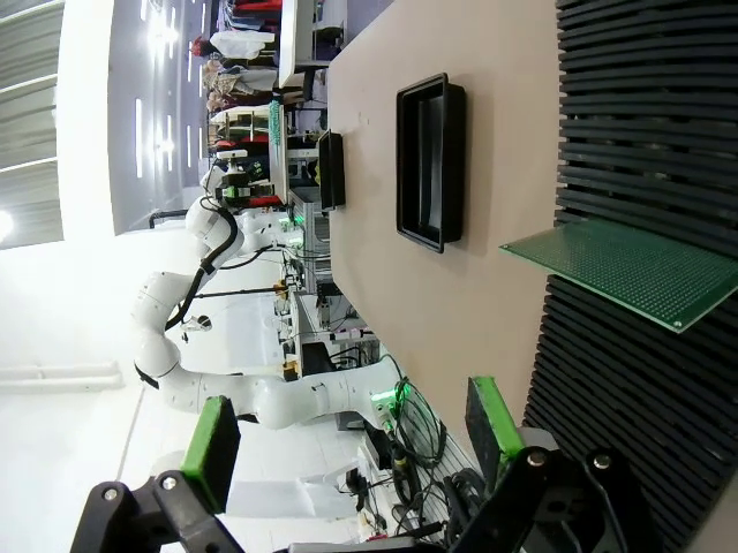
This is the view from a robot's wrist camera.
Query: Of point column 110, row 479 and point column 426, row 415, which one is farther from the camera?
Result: Point column 110, row 479
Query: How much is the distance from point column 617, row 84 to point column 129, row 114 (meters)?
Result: Around 5.07 m
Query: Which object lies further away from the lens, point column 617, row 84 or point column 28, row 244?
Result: Point column 28, row 244
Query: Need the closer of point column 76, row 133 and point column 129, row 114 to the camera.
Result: Point column 76, row 133
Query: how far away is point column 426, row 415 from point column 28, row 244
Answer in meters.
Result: Around 4.62 m
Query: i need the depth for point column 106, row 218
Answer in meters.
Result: Around 3.61 m
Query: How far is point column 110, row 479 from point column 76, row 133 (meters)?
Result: Around 3.30 m
